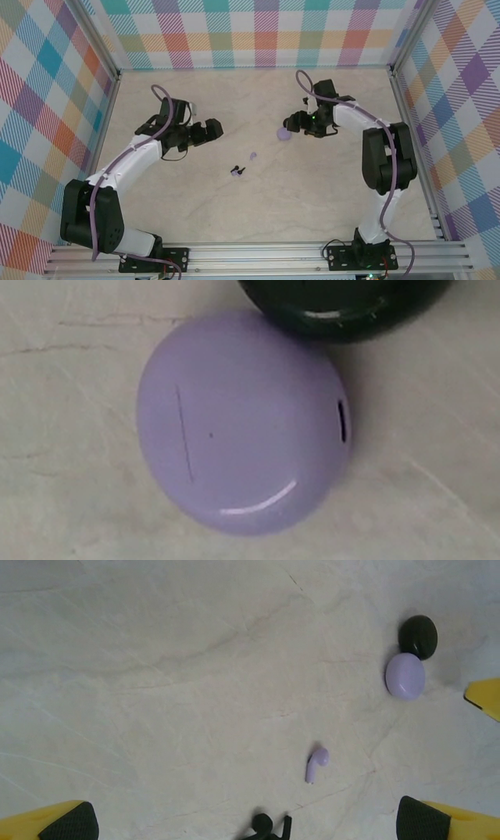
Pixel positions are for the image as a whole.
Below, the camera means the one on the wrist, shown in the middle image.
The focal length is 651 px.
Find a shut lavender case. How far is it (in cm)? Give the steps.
Position in the image: (243, 418)
Endpoints: (146, 368), (336, 482)
Apparent size = √((336 - 146)² + (482 - 368)²) = 222 px
Actual size ≈ 4.7 cm
Depth = focal length × actual size / apparent size = 651 × 4.7 / 222 = 13.8 cm
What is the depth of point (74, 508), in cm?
18.7
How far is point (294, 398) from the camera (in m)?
0.127
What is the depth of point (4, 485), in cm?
20.0
